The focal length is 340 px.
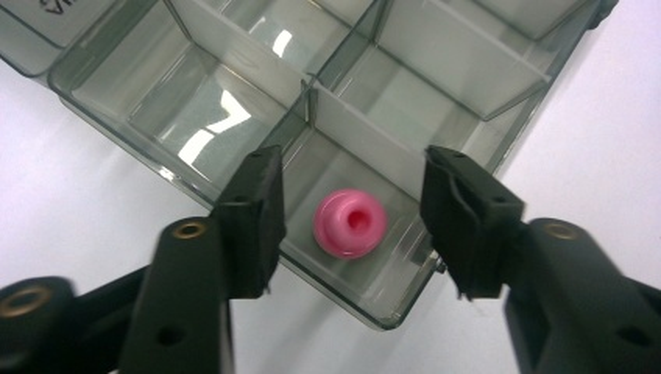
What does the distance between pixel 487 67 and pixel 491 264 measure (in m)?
0.08

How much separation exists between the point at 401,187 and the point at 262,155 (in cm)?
7.0

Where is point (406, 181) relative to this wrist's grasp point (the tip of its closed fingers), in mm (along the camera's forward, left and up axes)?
(20, -19, 9)

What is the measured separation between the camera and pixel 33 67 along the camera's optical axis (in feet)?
0.39

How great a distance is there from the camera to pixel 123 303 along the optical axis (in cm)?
6.5

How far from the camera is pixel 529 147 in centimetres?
15.3

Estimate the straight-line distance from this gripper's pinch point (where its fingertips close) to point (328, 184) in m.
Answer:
0.03

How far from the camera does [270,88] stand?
13.6 cm

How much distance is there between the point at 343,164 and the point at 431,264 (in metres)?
0.06

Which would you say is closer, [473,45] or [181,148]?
[473,45]

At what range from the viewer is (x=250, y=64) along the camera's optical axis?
126 mm

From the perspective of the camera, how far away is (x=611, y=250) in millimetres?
150

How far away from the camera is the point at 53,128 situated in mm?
137

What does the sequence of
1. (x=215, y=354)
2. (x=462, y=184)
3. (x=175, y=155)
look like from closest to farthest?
(x=215, y=354) → (x=462, y=184) → (x=175, y=155)

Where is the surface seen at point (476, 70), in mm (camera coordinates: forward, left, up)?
(128, -56, 44)

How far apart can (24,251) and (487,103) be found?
195 millimetres

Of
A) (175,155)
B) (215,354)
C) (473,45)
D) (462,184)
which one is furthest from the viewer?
(175,155)

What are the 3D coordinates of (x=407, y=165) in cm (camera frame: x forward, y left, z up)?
(11.7, -2.7, 0.7)

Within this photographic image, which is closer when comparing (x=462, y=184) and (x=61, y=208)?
(x=462, y=184)

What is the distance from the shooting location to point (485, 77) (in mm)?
127

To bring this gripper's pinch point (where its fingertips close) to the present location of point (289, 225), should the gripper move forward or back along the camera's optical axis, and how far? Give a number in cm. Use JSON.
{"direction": "forward", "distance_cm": 2.7}

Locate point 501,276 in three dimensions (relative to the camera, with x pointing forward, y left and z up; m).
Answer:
(0.073, -0.038, -0.020)

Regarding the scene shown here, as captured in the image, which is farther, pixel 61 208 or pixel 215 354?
pixel 61 208

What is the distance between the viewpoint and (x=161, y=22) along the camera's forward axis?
129 millimetres

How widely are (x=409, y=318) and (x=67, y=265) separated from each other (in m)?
0.14

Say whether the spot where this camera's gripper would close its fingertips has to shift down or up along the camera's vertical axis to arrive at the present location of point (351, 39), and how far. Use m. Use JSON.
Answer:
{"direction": "up", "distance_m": 0.057}

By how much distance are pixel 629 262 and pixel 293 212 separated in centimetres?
15.0
